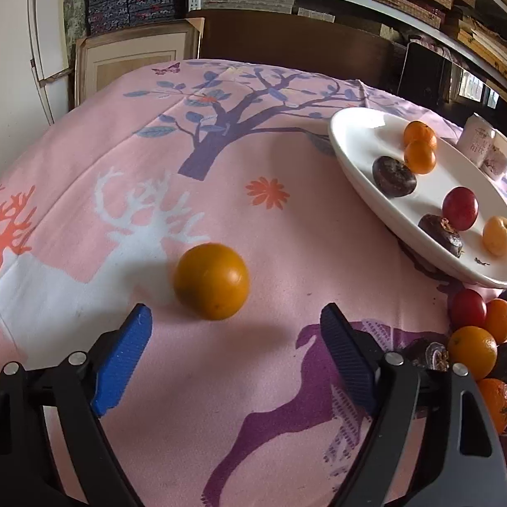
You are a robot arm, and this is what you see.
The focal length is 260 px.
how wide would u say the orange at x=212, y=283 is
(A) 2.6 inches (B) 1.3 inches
B
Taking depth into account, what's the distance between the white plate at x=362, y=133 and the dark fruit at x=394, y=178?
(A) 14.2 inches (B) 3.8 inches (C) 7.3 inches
B
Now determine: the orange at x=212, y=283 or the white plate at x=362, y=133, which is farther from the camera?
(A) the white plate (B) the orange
A
